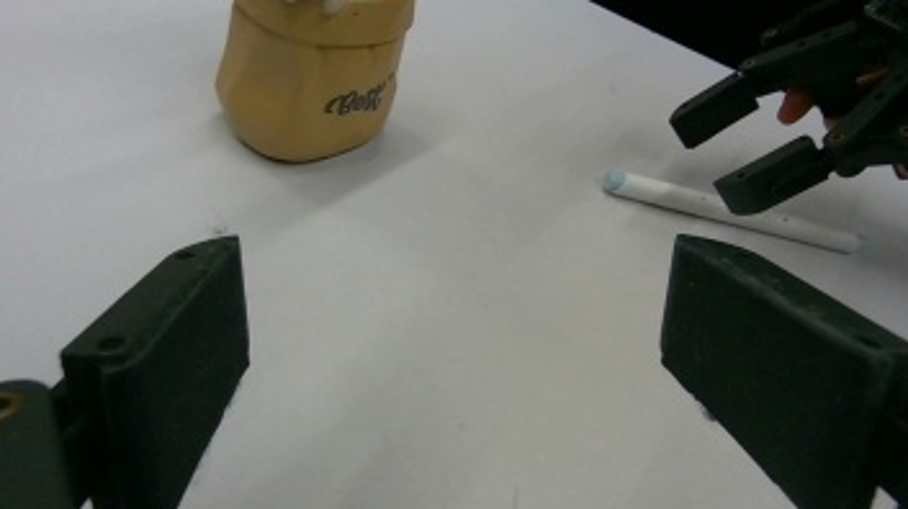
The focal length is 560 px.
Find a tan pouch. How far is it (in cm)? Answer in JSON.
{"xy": [307, 68], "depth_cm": 22.7}
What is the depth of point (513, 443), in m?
0.180
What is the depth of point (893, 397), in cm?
6.4
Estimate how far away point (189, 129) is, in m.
0.262
